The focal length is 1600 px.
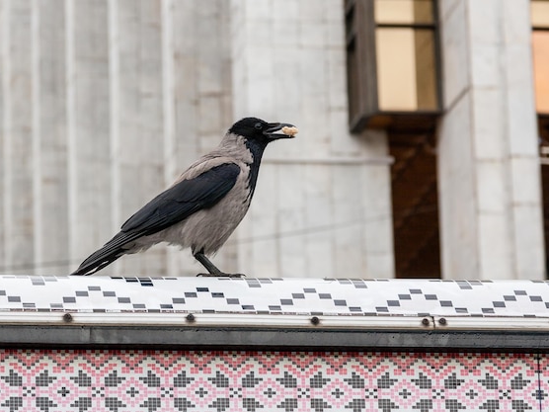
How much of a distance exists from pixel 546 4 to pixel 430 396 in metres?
23.1

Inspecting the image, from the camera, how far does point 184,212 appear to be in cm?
700

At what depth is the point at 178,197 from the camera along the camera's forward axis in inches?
274

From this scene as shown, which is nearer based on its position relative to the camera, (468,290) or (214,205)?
(468,290)

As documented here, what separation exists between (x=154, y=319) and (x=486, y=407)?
3.29 ft

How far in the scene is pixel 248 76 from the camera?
1073 inches

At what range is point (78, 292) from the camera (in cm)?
452

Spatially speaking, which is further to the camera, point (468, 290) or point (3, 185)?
point (3, 185)

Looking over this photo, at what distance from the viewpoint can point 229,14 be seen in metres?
30.2

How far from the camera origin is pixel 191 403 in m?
4.50

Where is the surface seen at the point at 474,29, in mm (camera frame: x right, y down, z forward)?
(3214, -2841, 25652)

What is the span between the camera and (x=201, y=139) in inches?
1177

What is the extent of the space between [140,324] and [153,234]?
2513 mm

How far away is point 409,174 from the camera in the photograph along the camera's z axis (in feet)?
103

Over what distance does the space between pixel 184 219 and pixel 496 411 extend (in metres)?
2.70

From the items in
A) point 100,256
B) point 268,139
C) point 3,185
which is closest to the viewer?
point 100,256

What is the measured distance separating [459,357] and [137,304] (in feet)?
3.15

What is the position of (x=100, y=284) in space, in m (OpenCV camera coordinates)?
(-0.50, 0.22, 4.56)

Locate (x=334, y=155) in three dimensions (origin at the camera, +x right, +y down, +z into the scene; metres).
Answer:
(1.03, -0.87, 27.48)

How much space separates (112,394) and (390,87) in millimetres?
22849

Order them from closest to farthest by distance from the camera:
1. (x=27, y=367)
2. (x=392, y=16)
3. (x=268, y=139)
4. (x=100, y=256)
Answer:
1. (x=27, y=367)
2. (x=100, y=256)
3. (x=268, y=139)
4. (x=392, y=16)

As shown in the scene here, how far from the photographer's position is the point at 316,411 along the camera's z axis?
4.56m

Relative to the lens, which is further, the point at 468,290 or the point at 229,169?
the point at 229,169
